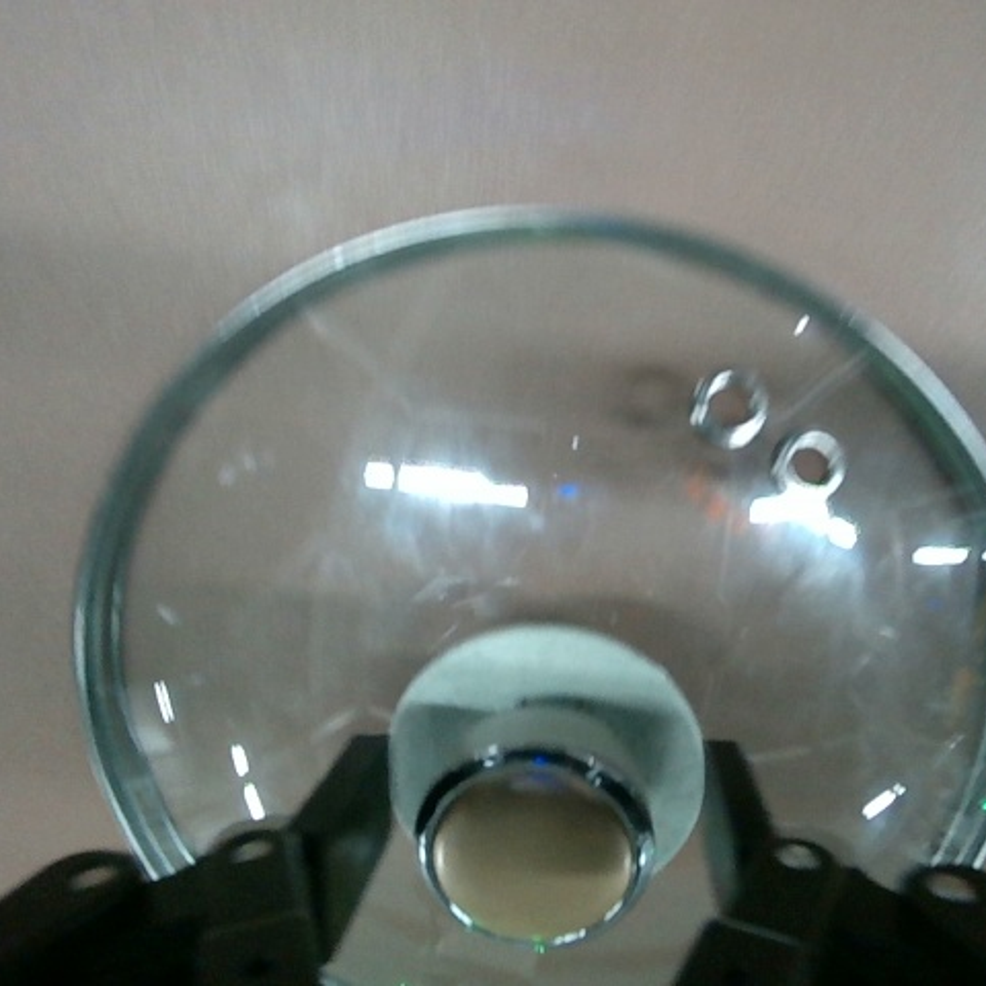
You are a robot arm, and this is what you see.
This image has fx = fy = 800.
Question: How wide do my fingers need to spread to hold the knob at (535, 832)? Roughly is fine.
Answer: 59 mm

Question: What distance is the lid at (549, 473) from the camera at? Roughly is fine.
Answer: 194 mm

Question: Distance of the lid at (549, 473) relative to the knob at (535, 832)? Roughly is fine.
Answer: 84 mm

